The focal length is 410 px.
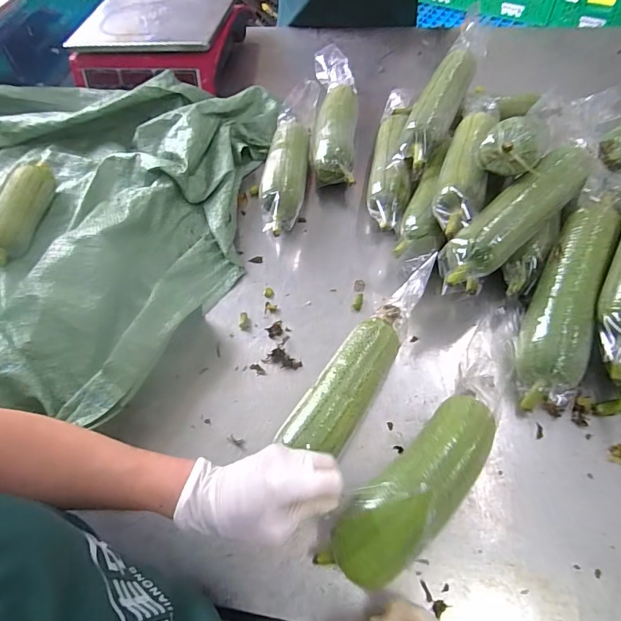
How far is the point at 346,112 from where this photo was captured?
2.323ft

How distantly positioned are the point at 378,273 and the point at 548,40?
2.305 ft

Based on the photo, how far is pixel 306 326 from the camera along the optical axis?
0.536m

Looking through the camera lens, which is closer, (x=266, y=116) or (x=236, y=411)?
(x=236, y=411)

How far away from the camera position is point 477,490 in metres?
0.417

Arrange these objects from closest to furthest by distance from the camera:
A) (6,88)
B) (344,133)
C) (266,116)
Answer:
(344,133) < (266,116) < (6,88)

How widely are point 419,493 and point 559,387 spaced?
0.200 meters

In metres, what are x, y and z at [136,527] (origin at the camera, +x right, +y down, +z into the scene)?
(-0.180, 0.224, 0.425)

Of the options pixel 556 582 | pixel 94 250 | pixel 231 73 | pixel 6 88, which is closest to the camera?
pixel 556 582

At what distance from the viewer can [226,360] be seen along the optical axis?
520mm

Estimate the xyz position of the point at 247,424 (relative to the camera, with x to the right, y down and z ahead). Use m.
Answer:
(-0.073, 0.131, 0.472)

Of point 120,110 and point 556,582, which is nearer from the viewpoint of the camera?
point 556,582

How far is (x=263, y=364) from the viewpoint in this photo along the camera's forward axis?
1.678 ft

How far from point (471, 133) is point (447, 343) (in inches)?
10.99

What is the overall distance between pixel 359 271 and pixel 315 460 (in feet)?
0.994

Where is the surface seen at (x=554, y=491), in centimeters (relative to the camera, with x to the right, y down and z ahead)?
(24.5, 18.2, 41.2)

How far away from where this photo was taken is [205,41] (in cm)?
74.9

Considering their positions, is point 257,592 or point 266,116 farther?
point 266,116

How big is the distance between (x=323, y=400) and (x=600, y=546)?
289 mm

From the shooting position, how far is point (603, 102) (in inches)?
27.17

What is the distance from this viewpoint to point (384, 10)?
949mm

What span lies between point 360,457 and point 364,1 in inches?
38.79

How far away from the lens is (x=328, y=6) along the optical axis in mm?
932
